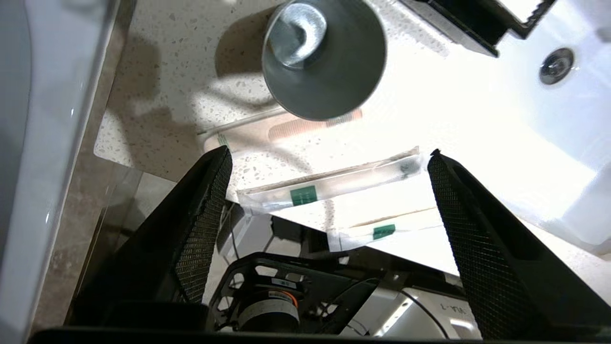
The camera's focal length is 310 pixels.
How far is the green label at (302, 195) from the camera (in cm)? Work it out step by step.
Physical span ≈ 2.8 cm
Edge pixels: (291, 198), (316, 193)
Span in the image = sqrt((316 - 291)^2 + (198 - 193)^2) = 25 px
Distance from the camera = focal length * physical span / span in the image = 310 * 2.8 / 25 = 34.7 cm
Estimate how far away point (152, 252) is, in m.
0.075
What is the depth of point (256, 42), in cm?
28.0
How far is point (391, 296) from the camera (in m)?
0.533
